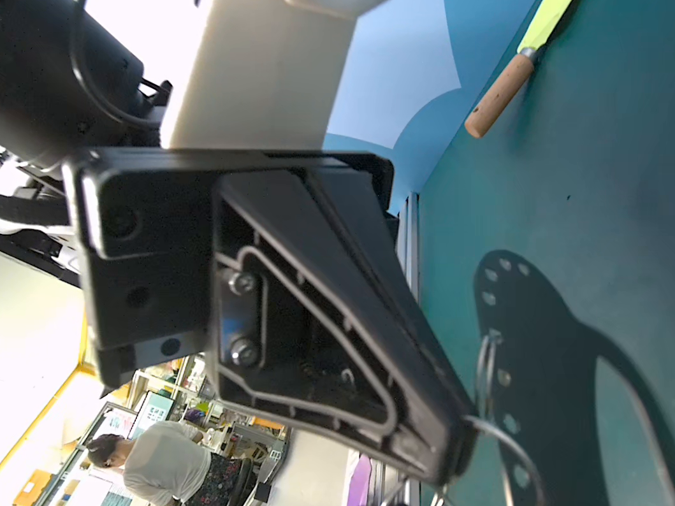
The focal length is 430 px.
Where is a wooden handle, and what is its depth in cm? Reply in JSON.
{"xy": [519, 69], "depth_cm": 41.1}
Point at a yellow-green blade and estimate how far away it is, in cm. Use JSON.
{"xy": [558, 0], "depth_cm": 41.3}
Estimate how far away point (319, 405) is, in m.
0.10
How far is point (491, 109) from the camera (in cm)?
41.2
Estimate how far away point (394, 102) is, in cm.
63.0
